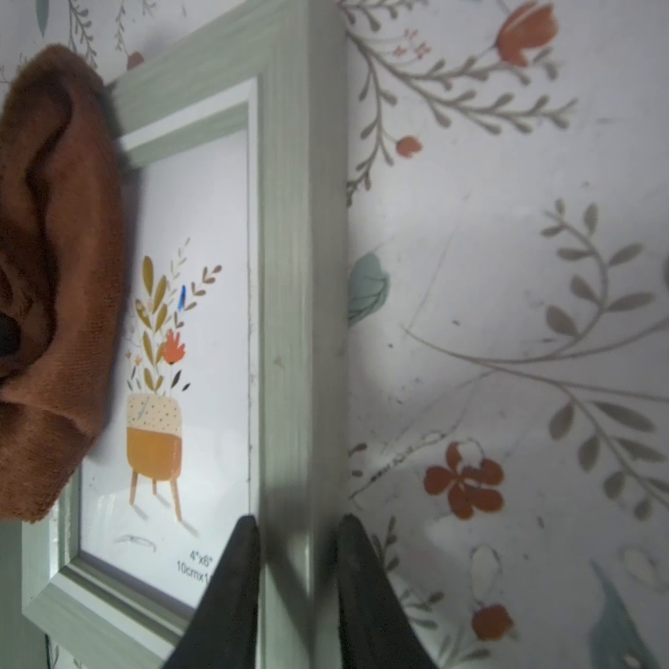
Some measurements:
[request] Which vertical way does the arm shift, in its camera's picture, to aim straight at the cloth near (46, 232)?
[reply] up
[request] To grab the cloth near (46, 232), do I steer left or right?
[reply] left
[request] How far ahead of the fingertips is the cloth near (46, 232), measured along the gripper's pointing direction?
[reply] 7.2 cm
